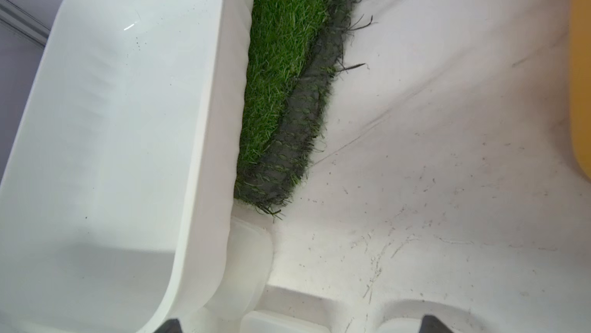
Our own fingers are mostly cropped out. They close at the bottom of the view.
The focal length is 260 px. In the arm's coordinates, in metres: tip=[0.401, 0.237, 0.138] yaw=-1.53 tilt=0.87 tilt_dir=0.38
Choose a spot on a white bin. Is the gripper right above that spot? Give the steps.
White bin: pixel (102, 253)
Where the gripper would land: (355, 306)
Gap right in the image ≈ -0.268 m
Gap up in the image ≈ 0.041 m
Image right, in the arm's axes = (cos(yaw), sin(yaw)) = (cos(-1.53), sin(-1.53)) = (0.041, -0.999)
Image up, in the arm's axes = (-sin(yaw), cos(yaw)) = (0.999, 0.041)
Move = gap right × image right + gap up × image up = -0.268 × (0.041, -0.999) + 0.041 × (0.999, 0.041) = (0.030, 0.269) m
Target = tip + move = (0.401, 0.237) + (0.030, 0.269) = (0.431, 0.506) m
Distance to move = √(0.030² + 0.269²) = 0.271 m
Lined up (within 0.02 m)? 0.271 ≥ 0.02, so no
